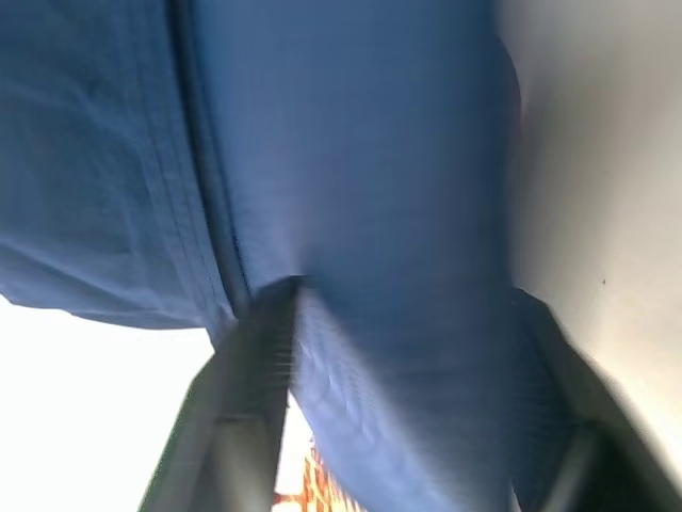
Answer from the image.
(1) Range to point (125,75)? Report lengths in inches. Round it. Digits only.
Solution: 5
(2) How much distance lies between point (95,154) and point (206,390), point to point? Report lengths in inches. Round it. Digits only.
Solution: 5
(3) how far point (102,33) from point (531,333)
Report lengths in inches. Round it. Digits only.
Solution: 6
(4) From where this photo was taken, how far away is point (99,179)? Report lengths in inches. Round it. Digits only.
Solution: 6
(5) I want to know how far point (102,33) is from the camera. Report lengths in inches. Round it. Digits only.
Solution: 5
(6) Please give distance of point (99,179) from point (12,268). Report lengths in inches. Round it. Digits only.
Solution: 3
(7) How far is point (95,154) from me, looking through this camera? Report lengths in inches. Round it. Digits only.
Solution: 6
